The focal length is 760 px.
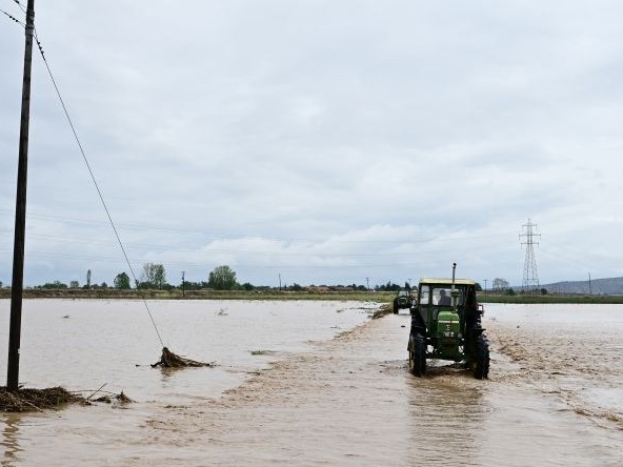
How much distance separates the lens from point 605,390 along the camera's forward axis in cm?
1845

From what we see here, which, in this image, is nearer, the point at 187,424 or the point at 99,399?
the point at 187,424

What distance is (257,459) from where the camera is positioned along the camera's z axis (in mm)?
10077

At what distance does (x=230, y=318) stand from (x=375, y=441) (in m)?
56.3

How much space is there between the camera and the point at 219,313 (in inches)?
2999

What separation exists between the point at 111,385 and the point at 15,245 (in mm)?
5277

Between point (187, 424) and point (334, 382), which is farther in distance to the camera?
point (334, 382)

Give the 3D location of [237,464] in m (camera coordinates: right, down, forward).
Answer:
(-0.94, 2.94, 9.75)

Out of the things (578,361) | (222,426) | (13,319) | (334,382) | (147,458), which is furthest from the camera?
(578,361)

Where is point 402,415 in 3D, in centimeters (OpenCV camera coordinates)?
(166, 333, 1386)

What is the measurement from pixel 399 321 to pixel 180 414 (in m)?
47.5

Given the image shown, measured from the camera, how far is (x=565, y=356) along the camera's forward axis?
29338 mm

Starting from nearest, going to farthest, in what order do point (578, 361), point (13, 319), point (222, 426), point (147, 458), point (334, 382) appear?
point (147, 458)
point (222, 426)
point (13, 319)
point (334, 382)
point (578, 361)

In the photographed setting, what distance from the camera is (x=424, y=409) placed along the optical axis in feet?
48.1

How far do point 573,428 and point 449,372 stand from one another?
8150 mm

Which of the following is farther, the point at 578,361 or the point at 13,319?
the point at 578,361

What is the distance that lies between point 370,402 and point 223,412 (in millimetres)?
3110

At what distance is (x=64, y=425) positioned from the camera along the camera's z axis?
1314 cm

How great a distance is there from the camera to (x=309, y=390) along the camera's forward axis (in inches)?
696

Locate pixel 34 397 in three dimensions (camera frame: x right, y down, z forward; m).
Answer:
(-5.49, 3.25, 15.22)

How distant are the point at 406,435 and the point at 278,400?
483 cm

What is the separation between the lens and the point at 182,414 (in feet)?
47.2

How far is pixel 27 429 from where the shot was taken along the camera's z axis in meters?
12.7
